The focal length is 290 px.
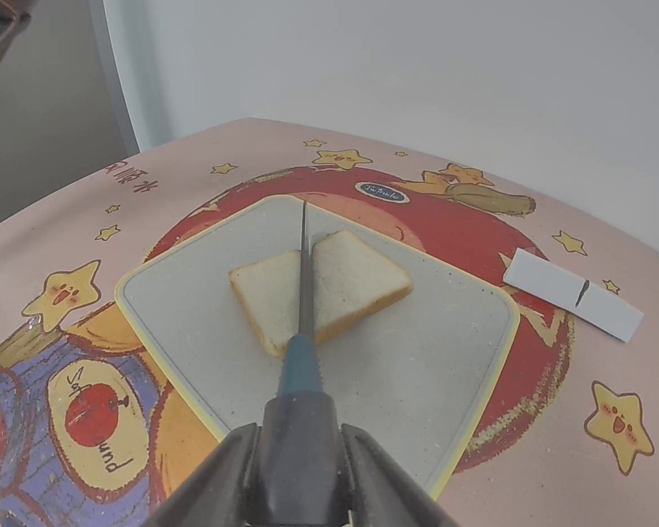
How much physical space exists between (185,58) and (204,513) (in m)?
0.933

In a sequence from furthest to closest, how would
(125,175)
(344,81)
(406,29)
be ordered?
1. (344,81)
2. (125,175)
3. (406,29)

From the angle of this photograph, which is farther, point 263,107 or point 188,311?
point 263,107

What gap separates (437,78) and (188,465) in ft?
1.614

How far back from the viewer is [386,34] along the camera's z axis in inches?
14.60

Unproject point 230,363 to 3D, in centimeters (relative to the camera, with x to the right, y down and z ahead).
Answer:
(-5.6, 5.7, 15.6)

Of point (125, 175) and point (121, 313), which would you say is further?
point (125, 175)

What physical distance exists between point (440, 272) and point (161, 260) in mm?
228

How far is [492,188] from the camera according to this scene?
352 mm

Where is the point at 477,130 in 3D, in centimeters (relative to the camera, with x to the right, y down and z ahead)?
(20.8, -18.6, 37.3)

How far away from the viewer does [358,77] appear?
0.437 meters

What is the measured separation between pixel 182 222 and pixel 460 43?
413mm

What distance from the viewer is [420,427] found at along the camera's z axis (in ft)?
0.428

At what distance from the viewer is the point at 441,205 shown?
0.309 m

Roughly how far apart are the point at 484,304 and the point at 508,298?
23 mm

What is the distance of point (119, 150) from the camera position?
2.315 ft

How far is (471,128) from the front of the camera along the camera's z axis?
37.6 cm

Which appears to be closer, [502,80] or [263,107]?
[502,80]

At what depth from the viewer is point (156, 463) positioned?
0.111 meters

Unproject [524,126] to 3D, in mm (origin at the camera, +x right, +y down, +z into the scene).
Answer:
(257, -180, 329)

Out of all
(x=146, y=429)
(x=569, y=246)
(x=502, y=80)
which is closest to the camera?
(x=146, y=429)

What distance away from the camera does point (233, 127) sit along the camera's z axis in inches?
22.27

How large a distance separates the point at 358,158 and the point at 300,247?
0.229m
